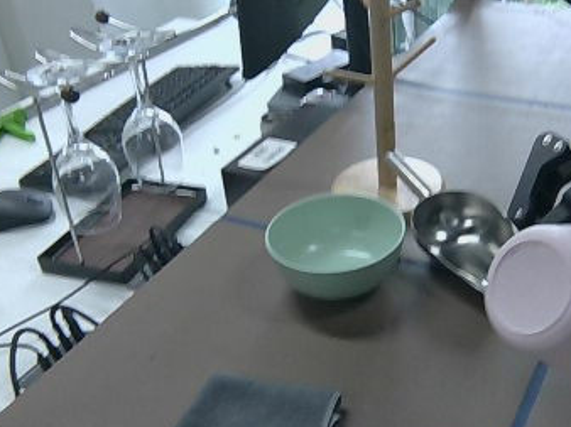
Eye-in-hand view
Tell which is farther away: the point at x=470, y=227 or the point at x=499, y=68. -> the point at x=499, y=68
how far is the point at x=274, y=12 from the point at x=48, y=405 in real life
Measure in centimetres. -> ~73.1 cm
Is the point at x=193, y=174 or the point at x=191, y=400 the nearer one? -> the point at x=191, y=400
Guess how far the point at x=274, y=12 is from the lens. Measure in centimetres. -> ~119.7 cm
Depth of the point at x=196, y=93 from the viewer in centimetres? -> ~126.8 cm
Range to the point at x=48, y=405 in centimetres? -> ~65.2 cm
